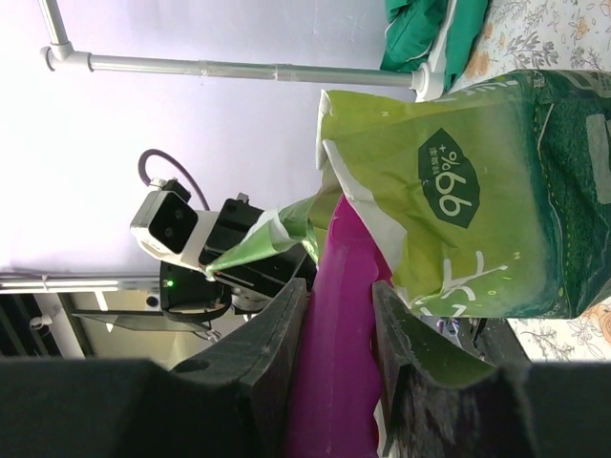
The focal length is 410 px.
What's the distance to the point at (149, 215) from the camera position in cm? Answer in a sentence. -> Measured from the camera, the point at (149, 215) is 33.7 cm away.
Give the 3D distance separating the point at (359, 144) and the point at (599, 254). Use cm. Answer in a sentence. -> distance from the point at (359, 144) to the point at (599, 254) is roughly 12.6 cm
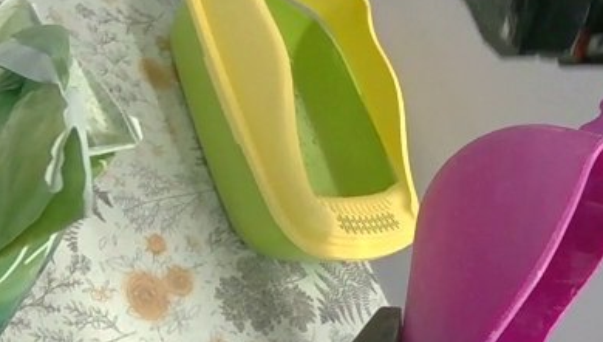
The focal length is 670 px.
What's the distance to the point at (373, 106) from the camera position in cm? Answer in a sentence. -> Measured from the camera, the point at (373, 106) is 89.1 cm away.
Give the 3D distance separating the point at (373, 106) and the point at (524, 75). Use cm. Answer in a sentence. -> distance from the point at (373, 106) to the point at (524, 75) is roughly 20.3 cm
